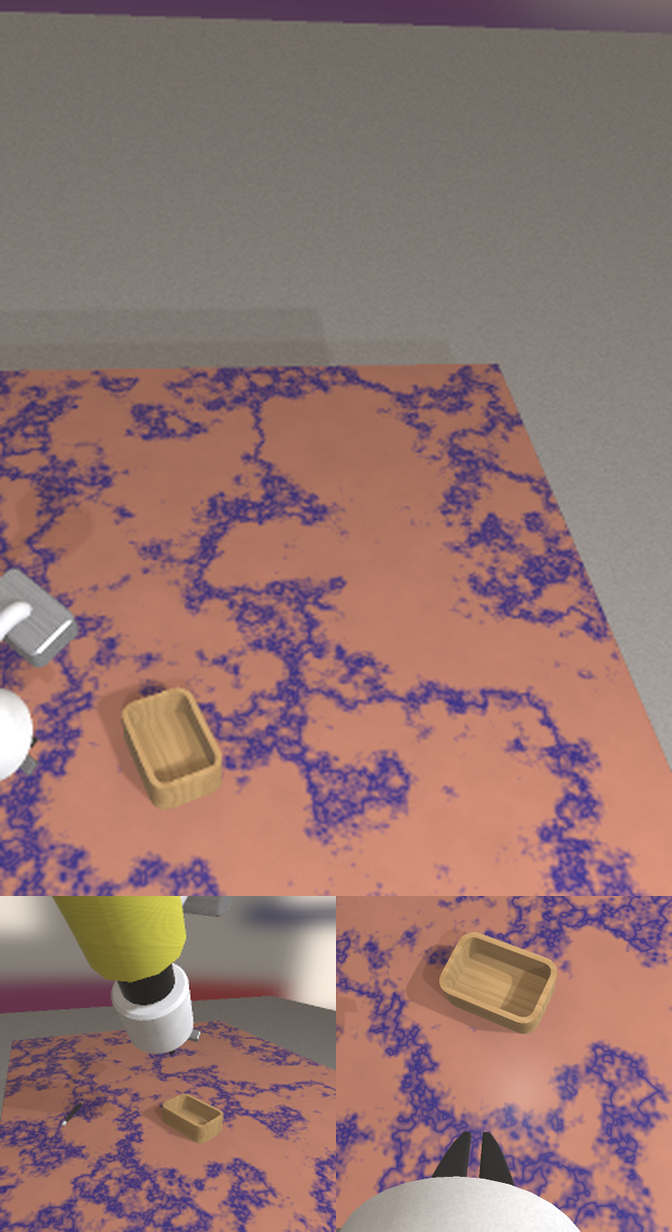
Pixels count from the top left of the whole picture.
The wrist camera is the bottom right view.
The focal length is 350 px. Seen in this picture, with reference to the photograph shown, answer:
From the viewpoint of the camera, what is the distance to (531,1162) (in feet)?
1.153

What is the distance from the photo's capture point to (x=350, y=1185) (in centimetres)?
36.0

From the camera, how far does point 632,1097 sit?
35.8 centimetres

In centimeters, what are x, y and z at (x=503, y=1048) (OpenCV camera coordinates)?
(-0.1, -1.7, 37.9)

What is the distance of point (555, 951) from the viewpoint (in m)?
0.398

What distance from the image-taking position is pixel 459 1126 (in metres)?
0.364

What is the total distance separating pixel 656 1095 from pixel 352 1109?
1.043 ft

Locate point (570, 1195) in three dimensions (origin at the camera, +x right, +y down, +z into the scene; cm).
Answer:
(6.4, 12.6, 34.3)

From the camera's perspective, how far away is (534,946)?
0.402 metres

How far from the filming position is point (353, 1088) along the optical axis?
1.252ft

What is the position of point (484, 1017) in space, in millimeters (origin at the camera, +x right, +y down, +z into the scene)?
(-21, -51, 381)

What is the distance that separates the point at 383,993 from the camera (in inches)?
15.89

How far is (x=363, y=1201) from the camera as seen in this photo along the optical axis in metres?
0.355
